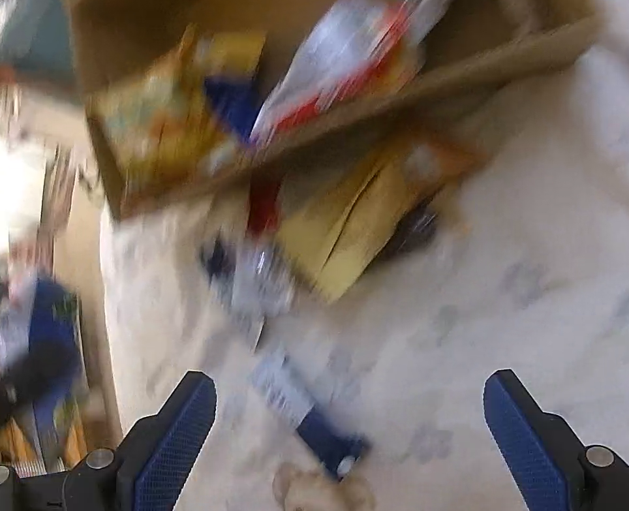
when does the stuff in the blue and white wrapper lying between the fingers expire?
Can't tell, no expiry date is readable in this blurry photo.

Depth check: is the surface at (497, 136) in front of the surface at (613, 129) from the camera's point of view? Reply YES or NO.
NO

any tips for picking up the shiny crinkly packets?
grip gently so they don't get crushed or torn

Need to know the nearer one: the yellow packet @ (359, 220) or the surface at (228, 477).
the yellow packet @ (359, 220)

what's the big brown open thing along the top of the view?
looks like a cardboard box

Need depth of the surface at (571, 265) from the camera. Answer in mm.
about 156 millimetres

